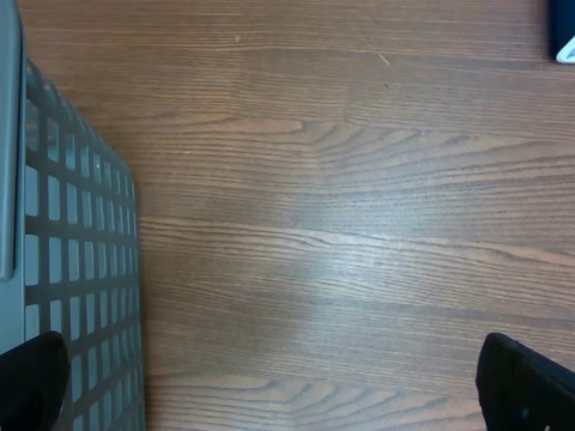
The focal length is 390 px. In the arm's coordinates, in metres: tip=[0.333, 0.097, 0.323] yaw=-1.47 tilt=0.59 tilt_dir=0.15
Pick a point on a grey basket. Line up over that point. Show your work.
Grey basket: pixel (11, 234)
Where the gripper would land: (276, 289)
Offset right in the picture ≈ -0.111 m
Offset up in the picture ≈ 0.034 m
Picture right, in the arm's axes = (cos(yaw), sin(yaw)) = (cos(-1.47), sin(-1.47)) = (0.101, -0.995)
Picture up, in the arm's axes = (-sin(yaw), cos(yaw)) = (0.995, 0.101)
Move = offset right * picture right + offset up * picture up = -0.111 * (0.101, -0.995) + 0.034 * (0.995, 0.101) = (0.023, 0.114) m
Goal = tip + move = (0.333, 0.097) + (0.023, 0.114) = (0.356, 0.211) m
Length of the move = sqrt(0.023^2 + 0.114^2) = 0.116 m
Lined up to begin with (within 0.02 m)? 0.116 >= 0.02, so no
